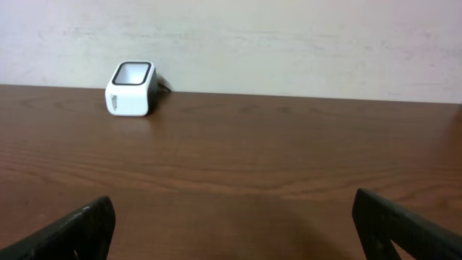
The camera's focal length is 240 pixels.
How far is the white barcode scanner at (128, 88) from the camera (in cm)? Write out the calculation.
True size ≈ 10.5 cm
Endpoints: (106, 88), (157, 88)
Size in the image = 157 − 106 = 51 px
Distance from the camera = focal length × true size / size in the image = 240 × 10.5 / 51 = 49.4 cm
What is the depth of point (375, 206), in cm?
8.0
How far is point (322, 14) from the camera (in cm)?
50.7
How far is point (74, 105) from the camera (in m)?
0.537
